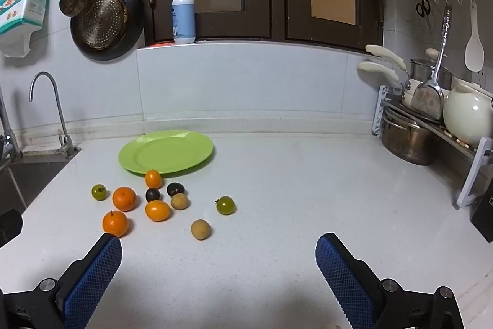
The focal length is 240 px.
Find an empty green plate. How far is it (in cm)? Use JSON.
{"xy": [166, 151], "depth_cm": 54.2}
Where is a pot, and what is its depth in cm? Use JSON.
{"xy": [407, 142], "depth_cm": 46.7}
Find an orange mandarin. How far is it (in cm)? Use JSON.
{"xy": [115, 223], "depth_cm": 29.7}
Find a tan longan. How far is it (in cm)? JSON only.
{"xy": [200, 229], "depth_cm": 30.1}
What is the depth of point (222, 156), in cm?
52.2
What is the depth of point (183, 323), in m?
0.20
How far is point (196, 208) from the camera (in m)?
0.37
